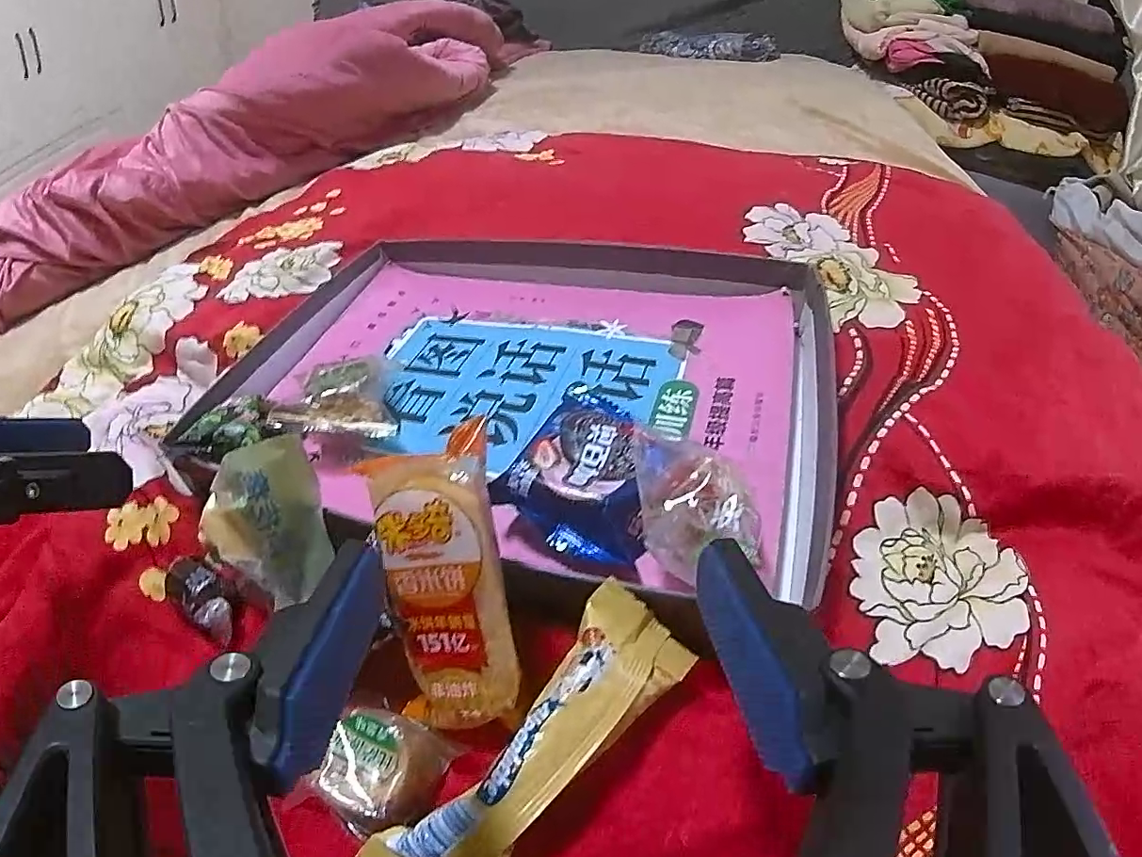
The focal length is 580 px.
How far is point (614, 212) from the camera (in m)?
0.471
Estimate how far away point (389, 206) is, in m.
0.521
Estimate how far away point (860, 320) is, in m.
0.303
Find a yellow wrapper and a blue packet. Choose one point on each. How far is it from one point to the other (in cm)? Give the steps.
Yellow wrapper: at (626, 660), depth ≈ 15.3 cm
Blue packet: at (569, 481), depth ≈ 20.6 cm
Offset across the image ≈ 4.8 cm
Depth offset = 20.6 - 15.3 = 5.3 cm
Total distance = sqrt(offset across the image^2 + depth offset^2) = sqrt(4.8^2 + 5.3^2) = 7.2 cm
